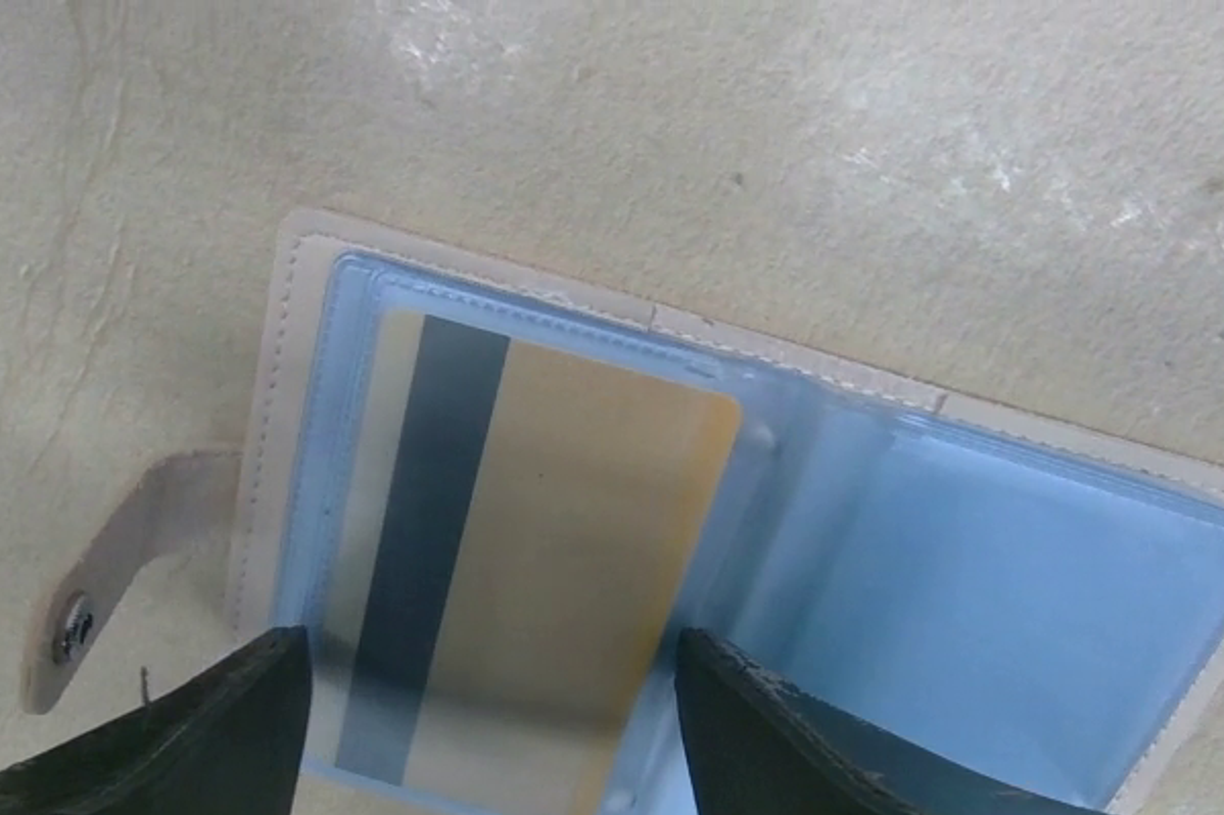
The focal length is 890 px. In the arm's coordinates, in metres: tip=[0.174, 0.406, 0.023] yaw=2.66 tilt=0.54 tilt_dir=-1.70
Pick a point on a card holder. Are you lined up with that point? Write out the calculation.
Card holder: pixel (567, 474)
Where the gripper would land: (502, 635)
Gap right in the image ≈ 0.012 m
Gap up in the image ≈ 0.030 m
Image right, in the arm's axes = (cos(yaw), sin(yaw)) = (cos(2.66), sin(2.66)) = (-0.886, 0.463)
Image up, in the arm's axes = (-sin(yaw), cos(yaw)) = (-0.463, -0.886)
Move = gap right * image right + gap up * image up = 0.012 * (-0.886, 0.463) + 0.030 * (-0.463, -0.886) = (-0.025, -0.021) m
New position = tip + move = (0.174, 0.406) + (-0.025, -0.021) = (0.149, 0.385) m
Length of the move = sqrt((-0.025)^2 + (-0.021)^2) = 0.033 m
Lined up (within 0.02 m)? 0.033 >= 0.02, so no
